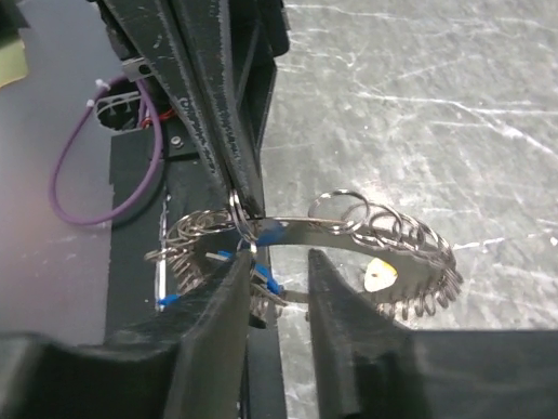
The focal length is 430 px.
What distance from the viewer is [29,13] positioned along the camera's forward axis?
62.3cm

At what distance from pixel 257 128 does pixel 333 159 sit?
0.272 meters

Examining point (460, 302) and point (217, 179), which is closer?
point (217, 179)

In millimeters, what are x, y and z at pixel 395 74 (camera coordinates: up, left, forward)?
(155, -134, 482)

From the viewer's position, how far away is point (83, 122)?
509mm

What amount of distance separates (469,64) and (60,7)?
571mm

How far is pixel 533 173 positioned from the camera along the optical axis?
40.1 cm

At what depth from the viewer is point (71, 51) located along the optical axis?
22.50 inches

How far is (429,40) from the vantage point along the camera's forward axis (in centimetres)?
49.9

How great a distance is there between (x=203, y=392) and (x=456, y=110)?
0.444 meters

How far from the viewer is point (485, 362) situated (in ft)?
0.105

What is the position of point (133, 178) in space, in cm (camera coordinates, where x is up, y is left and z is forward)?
(3.4, 15.5, 45.9)

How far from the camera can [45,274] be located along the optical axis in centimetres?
42.3

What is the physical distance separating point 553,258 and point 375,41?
0.312 m

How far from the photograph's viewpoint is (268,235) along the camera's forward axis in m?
0.165

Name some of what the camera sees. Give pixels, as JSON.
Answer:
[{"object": "keyring", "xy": [414, 243]}]

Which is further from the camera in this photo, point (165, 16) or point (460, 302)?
point (460, 302)

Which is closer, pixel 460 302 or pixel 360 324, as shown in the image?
pixel 360 324
